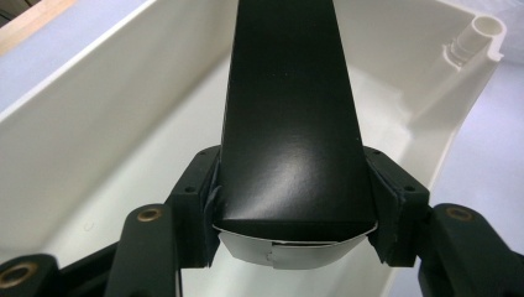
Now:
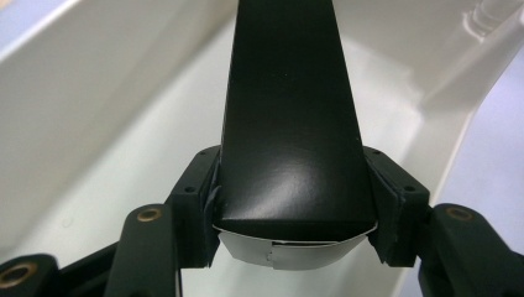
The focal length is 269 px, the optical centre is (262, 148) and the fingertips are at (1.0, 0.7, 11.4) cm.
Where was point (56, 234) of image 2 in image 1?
[78, 237]
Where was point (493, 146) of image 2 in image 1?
[476, 162]
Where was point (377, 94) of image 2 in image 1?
[371, 113]
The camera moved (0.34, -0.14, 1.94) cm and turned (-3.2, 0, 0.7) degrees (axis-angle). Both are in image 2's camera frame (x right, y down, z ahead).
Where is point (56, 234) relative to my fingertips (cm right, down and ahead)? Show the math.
In image 1: (78, 237)
Lens distortion: small
Corrected for the turn = (78, 237) rotated by (3.2, 0, -0.7) degrees = (82, 223)
Shift in x = 82 - 56 = 26 px
Pixels from centre = 82 - 262 = -180 px
Depth = (focal length × move right - pixels from centre × move ahead) / shift = (269 × 0.34 - (-180) × 1.94) / 26 = (91.46 - (-349.2)) / 26 = 440.66 / 26 = 16.9 cm
Right of the camera ≈ -13.1 cm
Down from the camera ≈ 5.4 cm
Offset = (right, down, depth) - fingertips = (-13.1, 5.4, 16.9) - (1.0, 0.7, 11.4) = (-14.1, 4.7, 5.5) cm
Between the fingers? no
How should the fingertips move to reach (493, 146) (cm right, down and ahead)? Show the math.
In image 1: (476, 162)
Lens distortion: small
Corrected for the turn = (476, 162) rotated by (3.2, 0, -0.7) degrees = (476, 144)
Shift in x = 476 - 493 = -17 px
Pixels from centre = 476 - 262 = 214 px
Depth = (focal length × move right - pixels from centre × move ahead) / shift = (269 × 0.34 - 214 × 1.94) / (-17) = (91.46 - 415.16) / (-17) = -323.7 / (-17) = 19.0 cm
Right of the camera ≈ 16.5 cm
Down from the camera ≈ -0.2 cm
Offset = (right, down, depth) - fingertips = (16.5, -0.2, 19.0) - (1.0, 0.7, 11.4) = (15.5, -0.9, 7.6) cm
Between the fingers? no
